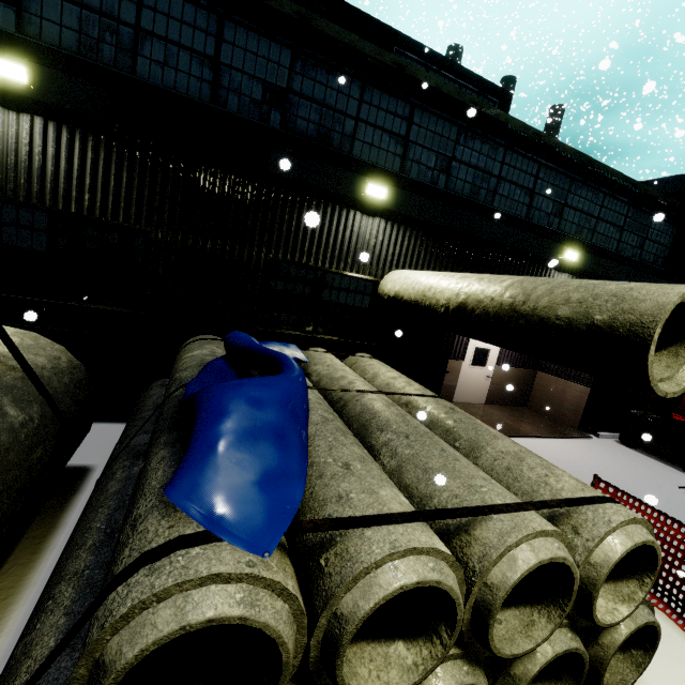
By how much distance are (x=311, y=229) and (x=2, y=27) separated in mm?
5237

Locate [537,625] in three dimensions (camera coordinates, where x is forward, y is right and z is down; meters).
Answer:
(2.61, 1.49, 2.15)

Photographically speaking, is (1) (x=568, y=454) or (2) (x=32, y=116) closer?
(2) (x=32, y=116)

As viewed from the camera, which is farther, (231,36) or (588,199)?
(588,199)

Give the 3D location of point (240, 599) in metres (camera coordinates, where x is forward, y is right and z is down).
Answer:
(1.58, -0.47, 1.19)

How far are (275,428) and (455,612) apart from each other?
5.30ft

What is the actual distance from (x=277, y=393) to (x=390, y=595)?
4.92ft

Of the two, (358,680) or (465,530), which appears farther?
(465,530)

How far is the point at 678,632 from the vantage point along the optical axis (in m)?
4.11

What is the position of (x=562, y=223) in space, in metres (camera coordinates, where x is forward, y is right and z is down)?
(9.51, 6.11, -3.31)

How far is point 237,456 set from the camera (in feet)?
6.98

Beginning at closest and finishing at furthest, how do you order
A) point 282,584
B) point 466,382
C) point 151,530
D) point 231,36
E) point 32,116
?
point 282,584
point 151,530
point 32,116
point 231,36
point 466,382

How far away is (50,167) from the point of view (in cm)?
534

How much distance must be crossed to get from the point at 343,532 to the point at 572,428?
1242cm

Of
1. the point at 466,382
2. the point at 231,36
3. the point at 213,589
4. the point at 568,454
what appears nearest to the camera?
the point at 213,589

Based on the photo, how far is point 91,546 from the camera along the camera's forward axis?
2.69m

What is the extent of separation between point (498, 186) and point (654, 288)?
6331 millimetres

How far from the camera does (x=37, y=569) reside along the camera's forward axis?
10.9 feet

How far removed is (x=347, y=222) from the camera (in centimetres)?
720

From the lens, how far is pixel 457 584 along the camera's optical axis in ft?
6.94

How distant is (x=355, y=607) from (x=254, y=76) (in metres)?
7.74

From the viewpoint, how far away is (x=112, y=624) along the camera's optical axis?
57.2 inches

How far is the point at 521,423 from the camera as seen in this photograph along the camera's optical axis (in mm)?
11109
